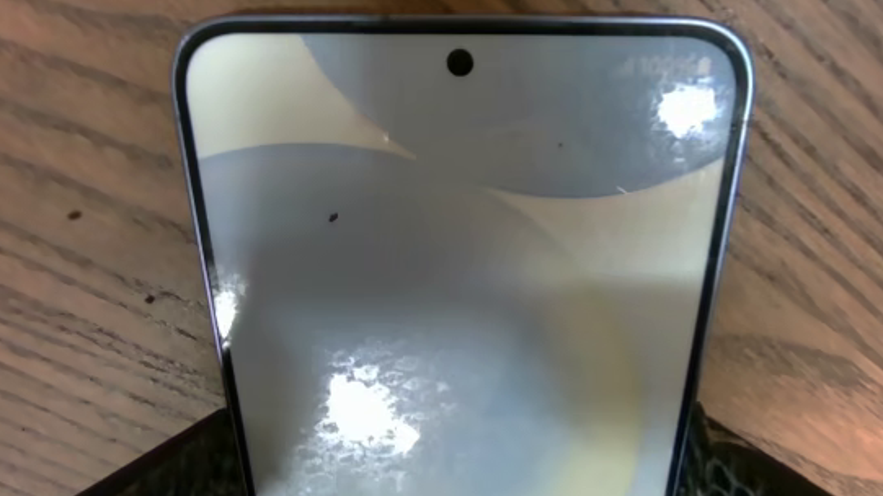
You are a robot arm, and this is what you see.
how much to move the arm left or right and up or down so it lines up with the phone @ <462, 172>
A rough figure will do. Left 0 centimetres and up 5 centimetres.
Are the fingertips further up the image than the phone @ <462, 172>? No.
